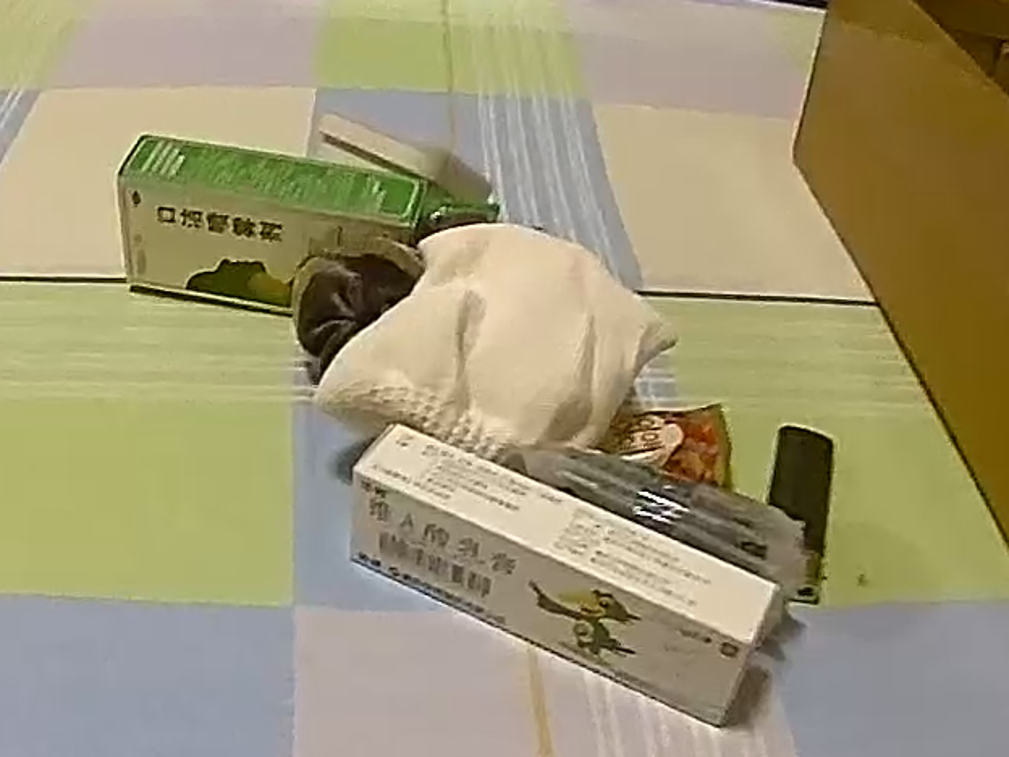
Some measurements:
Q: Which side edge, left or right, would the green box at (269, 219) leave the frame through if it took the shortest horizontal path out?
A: left
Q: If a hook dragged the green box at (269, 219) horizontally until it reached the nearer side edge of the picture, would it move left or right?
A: left
